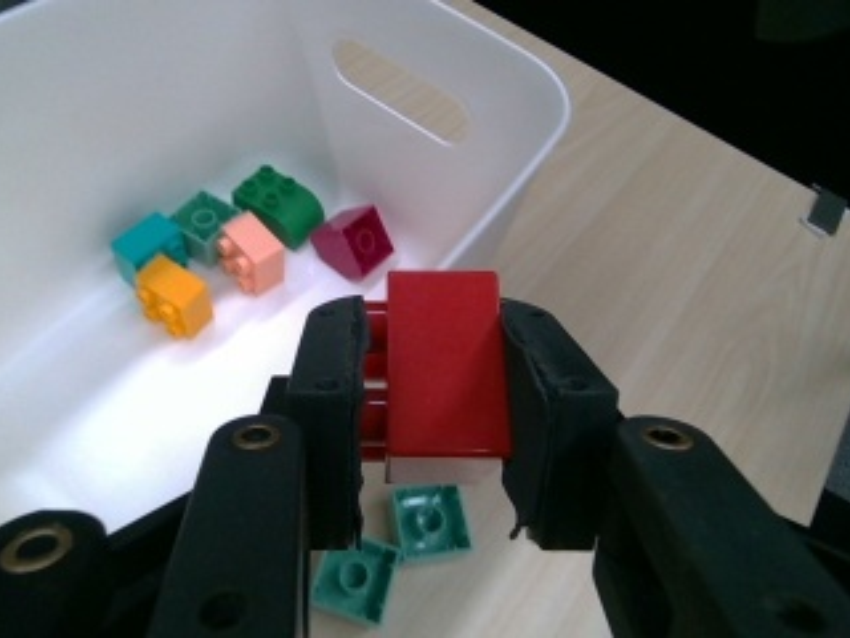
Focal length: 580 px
Q: Nudge the dark red brick seen at (351, 240) a little leftward in the picture: are the orange brick seen at (173, 293) and the dark red brick seen at (351, 240) then further apart or closer together?
A: closer together
Q: When passing the dark red brick seen at (351, 240) over to the orange brick seen at (173, 293), does the object travel rightward in the photo?
A: no
Q: Which half of the photo could be discarded by mistake without losing the pink brick seen at (253, 248), left or right?
A: right
